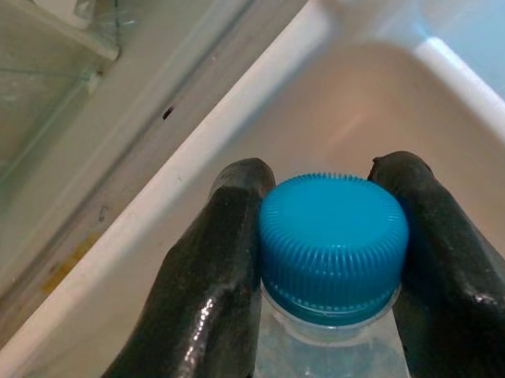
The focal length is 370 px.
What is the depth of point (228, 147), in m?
0.114
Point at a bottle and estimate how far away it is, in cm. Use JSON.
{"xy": [330, 304], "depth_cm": 6.6}
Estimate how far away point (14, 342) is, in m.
0.146
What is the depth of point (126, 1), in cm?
29.9
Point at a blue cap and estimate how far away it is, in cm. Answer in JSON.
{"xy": [332, 244], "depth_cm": 6.5}
